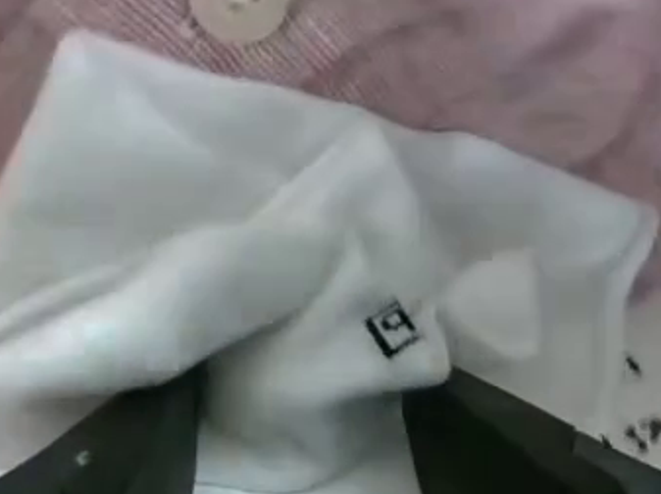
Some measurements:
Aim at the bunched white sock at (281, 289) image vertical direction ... up
